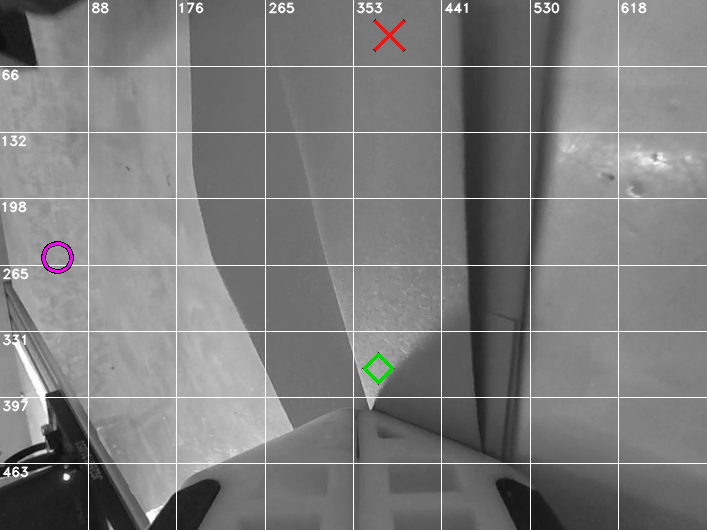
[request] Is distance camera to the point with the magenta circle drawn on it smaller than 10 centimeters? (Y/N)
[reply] N.
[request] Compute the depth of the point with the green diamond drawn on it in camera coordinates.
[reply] 8.4 centimeters.
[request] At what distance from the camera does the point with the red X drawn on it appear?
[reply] 6.7 centimeters.
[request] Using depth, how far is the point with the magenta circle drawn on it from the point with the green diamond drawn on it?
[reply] 28.2 centimeters.
